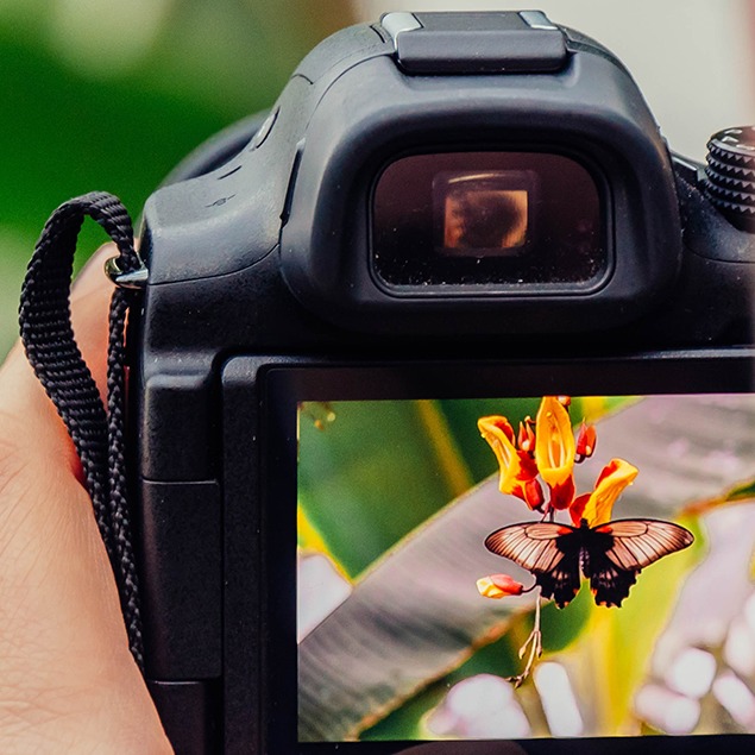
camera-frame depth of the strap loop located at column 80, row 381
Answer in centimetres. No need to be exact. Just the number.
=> 32
